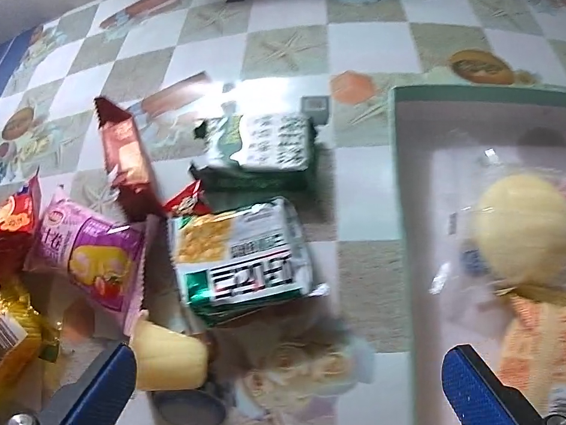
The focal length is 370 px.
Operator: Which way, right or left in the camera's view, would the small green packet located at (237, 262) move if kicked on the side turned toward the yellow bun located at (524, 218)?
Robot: Left
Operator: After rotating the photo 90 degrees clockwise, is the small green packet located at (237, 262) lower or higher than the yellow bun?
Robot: Higher
